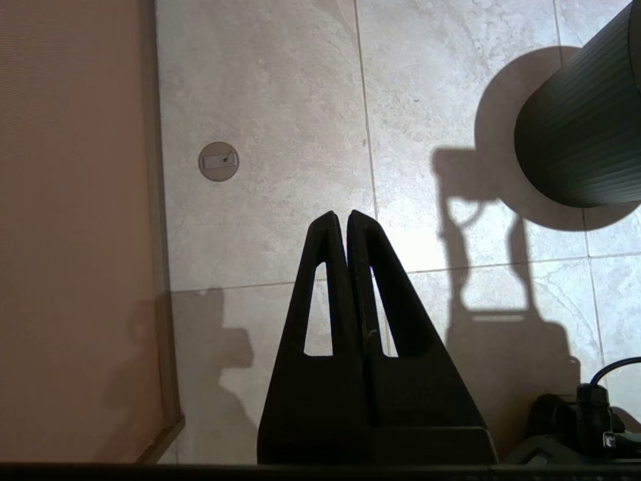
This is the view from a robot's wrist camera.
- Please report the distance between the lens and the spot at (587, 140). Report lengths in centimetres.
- About 49.5 cm.
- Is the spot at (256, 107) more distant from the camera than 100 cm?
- no
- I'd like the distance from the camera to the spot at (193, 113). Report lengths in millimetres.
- 643 mm from the camera.
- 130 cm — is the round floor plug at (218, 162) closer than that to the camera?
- yes
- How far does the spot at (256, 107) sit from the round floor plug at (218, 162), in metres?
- Straight line: 0.101 m.
